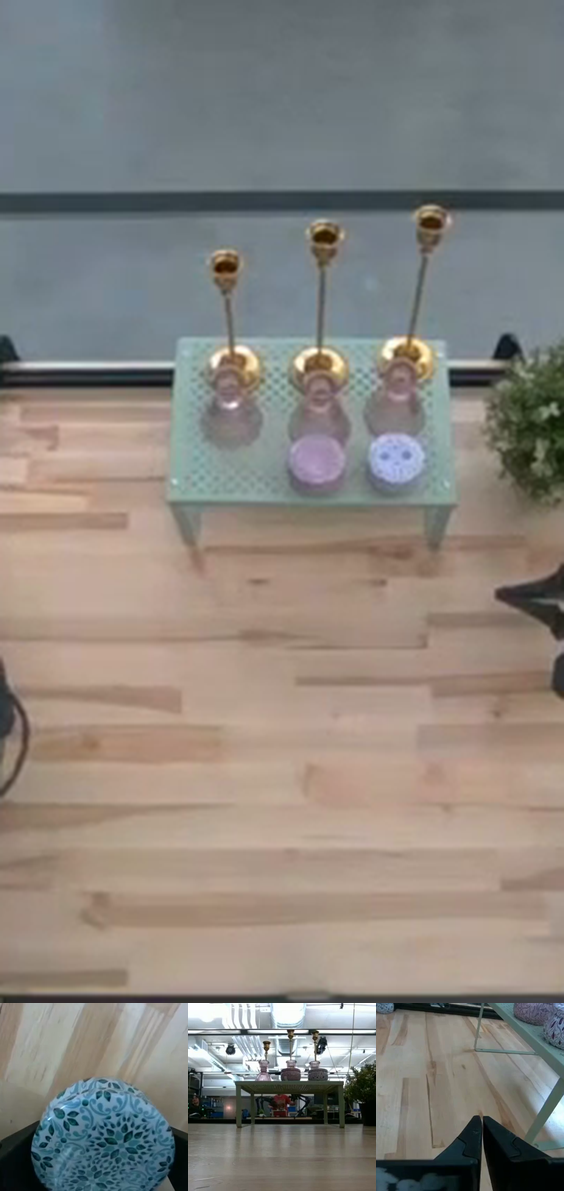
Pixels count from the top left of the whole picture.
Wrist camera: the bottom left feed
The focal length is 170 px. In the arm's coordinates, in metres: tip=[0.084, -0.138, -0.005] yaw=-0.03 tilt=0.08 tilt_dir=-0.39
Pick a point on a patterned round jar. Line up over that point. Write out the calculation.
Patterned round jar: pixel (103, 1140)
Going straight down, the gripper lands at: (99, 1128)
Offset right in the image ~ -0.003 m
Offset up in the image ~ 0.016 m (as if seen from straight overhead; perspective puts the point's pixel below the landing spot)
Image right, in the arm's axes = (cos(yaw), sin(yaw)) = (cos(-0.03), sin(-0.03)) = (1.000, -0.030)
Image up, in the arm's axes = (-sin(yaw), cos(yaw)) = (0.030, 1.000)
Move = offset right * image right + offset up * image up = -0.003 * (1.000, -0.030) + 0.016 * (0.030, 1.000) = (-0.003, 0.016) m
Target = tip + move = (0.084, -0.138) + (-0.003, 0.016) = (0.081, -0.122) m
Length of the move = sqrt((-0.003)**2 + 0.016**2) = 0.016 m
Lined up before moving (within 0.02 m)? 0.016 < 0.02, so yes
